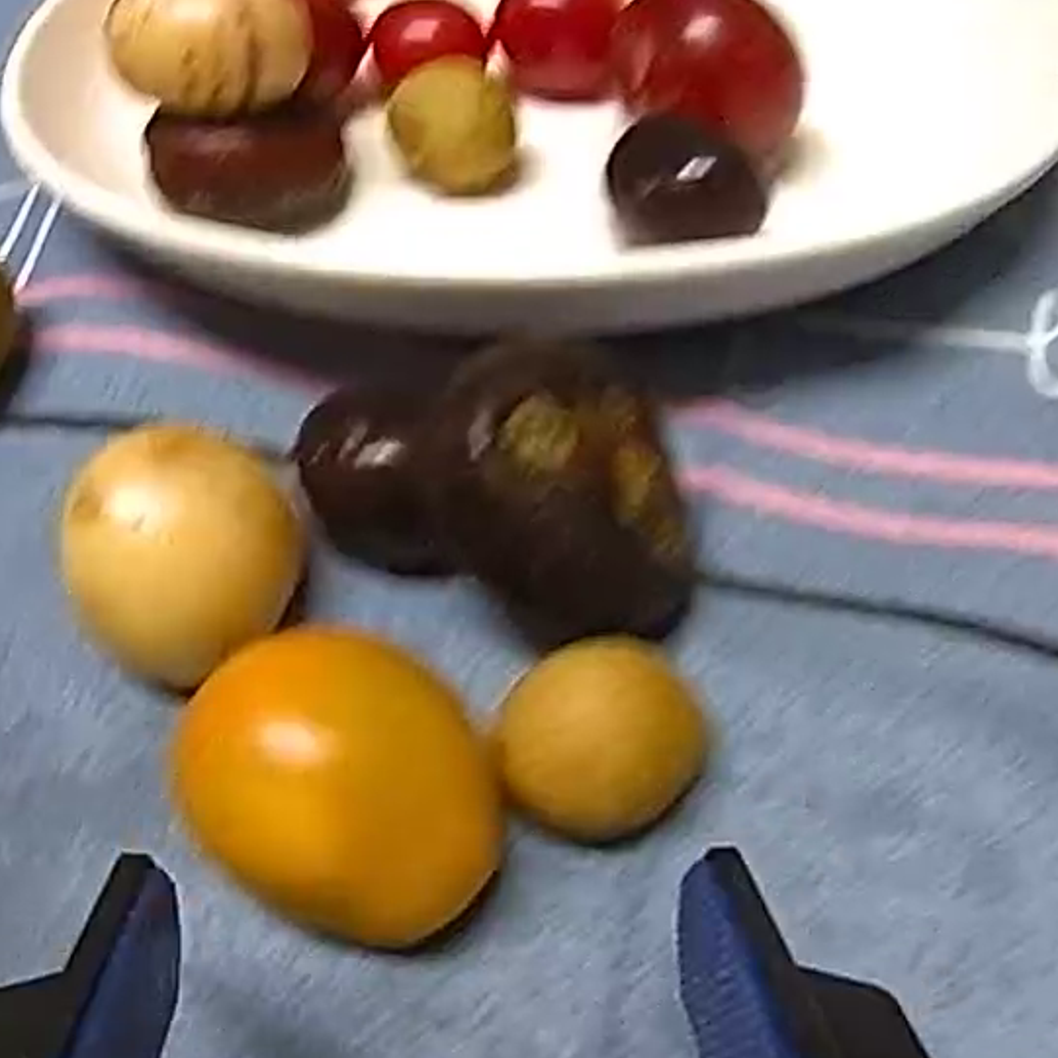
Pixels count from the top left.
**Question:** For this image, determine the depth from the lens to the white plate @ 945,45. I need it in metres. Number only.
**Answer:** 0.259

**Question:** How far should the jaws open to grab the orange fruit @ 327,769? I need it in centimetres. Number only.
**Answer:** 4.2

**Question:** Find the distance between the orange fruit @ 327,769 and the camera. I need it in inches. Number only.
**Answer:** 5.4

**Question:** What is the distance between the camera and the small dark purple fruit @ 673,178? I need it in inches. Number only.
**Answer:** 8.0

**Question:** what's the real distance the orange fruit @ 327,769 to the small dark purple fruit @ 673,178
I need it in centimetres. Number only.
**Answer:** 12.7

